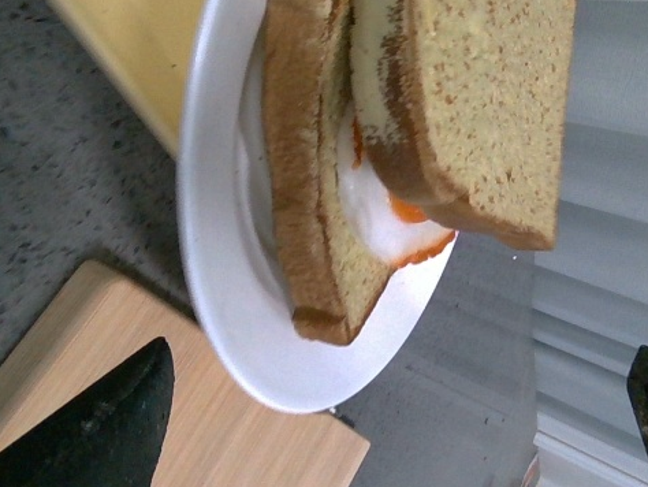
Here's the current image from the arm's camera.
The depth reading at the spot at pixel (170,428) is 18 centimeters.
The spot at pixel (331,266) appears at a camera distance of 16 centimeters.
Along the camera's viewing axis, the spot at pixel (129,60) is 14 centimeters out.
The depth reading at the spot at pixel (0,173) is 13 centimeters.
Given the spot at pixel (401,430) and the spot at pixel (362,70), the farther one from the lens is the spot at pixel (401,430).
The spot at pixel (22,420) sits 14 centimeters from the camera.
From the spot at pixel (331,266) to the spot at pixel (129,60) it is 8 centimeters.
